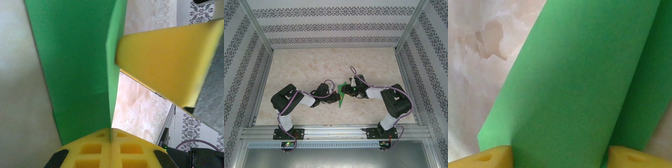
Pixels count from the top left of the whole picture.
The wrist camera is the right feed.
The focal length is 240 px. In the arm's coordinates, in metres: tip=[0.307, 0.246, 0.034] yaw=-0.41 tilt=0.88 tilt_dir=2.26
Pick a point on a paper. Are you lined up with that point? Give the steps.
Paper: at (596, 58)
Spot straight below the gripper: (560, 157)
Gap right in the image ≈ 0.018 m
Gap up in the image ≈ 0.039 m
Image right, in the arm's axes = (cos(yaw), sin(yaw)) = (cos(-0.41), sin(-0.41)) = (0.917, -0.399)
Image up, in the arm's axes = (-sin(yaw), cos(yaw)) = (0.399, 0.917)
Move = gap right × image right + gap up × image up = 0.018 × (0.917, -0.399) + 0.039 × (0.399, 0.917) = (0.032, 0.029) m
Goal = tip + move = (0.307, 0.246) + (0.032, 0.029) = (0.339, 0.275) m
Distance to move = √(0.032² + 0.029²) = 0.043 m
Lined up (within 0.02 m)? 0.043 ≥ 0.02, so no
